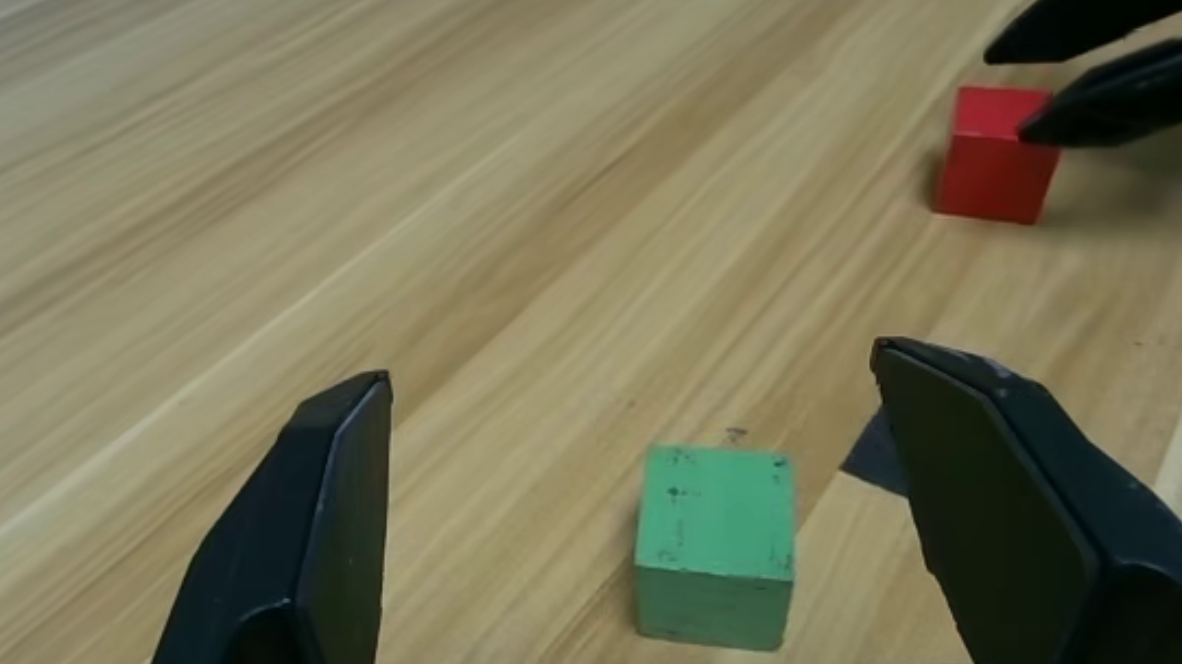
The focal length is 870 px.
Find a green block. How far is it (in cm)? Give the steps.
Position in the image: (715, 544)
Edges: (635, 541), (796, 553)
Apparent size = √((796 − 635)² + (553 − 541)²) = 161 px
Physical size ≈ 4.2 cm
Depth = focal length × physical size / apparent size = 870 × 4.2 / 161 = 22.7 cm
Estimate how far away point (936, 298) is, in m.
0.339
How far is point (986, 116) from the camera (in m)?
0.346
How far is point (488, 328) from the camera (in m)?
0.348
